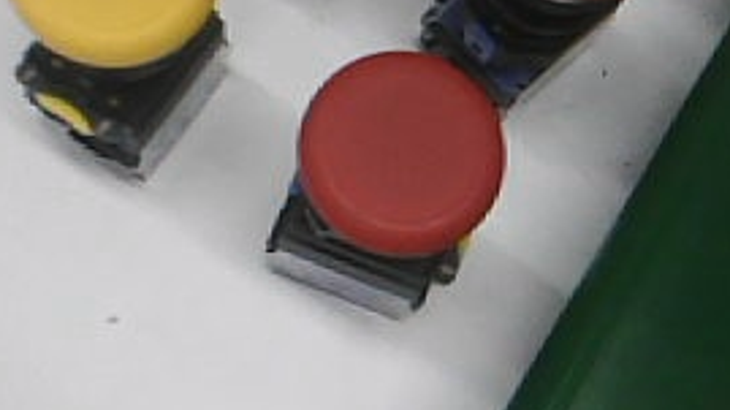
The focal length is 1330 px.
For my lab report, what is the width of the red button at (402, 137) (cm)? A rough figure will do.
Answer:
4
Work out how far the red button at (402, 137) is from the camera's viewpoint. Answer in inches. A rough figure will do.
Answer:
9
